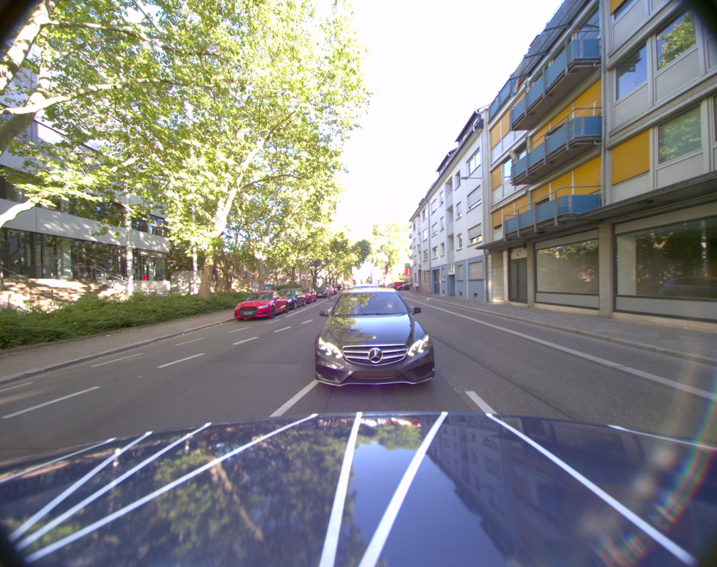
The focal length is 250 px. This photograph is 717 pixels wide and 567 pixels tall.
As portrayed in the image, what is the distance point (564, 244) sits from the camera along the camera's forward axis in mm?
10944

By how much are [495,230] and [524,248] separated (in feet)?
12.4

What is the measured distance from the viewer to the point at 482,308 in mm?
14925

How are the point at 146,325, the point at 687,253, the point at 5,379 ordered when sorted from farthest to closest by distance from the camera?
the point at 687,253 → the point at 146,325 → the point at 5,379

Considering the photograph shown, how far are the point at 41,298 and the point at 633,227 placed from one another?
2496 centimetres

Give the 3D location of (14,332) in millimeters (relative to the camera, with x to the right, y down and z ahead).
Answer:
(-8728, 1157, 6364)

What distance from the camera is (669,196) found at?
6268 millimetres

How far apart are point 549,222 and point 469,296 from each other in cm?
1162

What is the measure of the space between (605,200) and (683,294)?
9240 millimetres

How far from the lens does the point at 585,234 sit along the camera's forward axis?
9.87 metres

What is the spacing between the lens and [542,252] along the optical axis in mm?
12718

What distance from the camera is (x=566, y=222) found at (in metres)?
9.05

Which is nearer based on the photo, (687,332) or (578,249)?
(687,332)

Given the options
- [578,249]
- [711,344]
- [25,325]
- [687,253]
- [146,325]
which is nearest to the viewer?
[711,344]

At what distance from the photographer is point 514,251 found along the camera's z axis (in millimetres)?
14564

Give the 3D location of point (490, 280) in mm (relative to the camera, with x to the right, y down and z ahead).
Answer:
(8888, -412, 17150)

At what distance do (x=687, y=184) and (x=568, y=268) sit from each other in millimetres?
6480

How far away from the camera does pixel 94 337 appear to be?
26.7ft

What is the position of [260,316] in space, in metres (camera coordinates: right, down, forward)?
(-4.68, 1.44, 11.86)

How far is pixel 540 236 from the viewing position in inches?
432

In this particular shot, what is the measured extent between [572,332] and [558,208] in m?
4.56

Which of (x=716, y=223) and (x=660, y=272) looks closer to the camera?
(x=716, y=223)

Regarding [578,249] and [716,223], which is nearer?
[716,223]
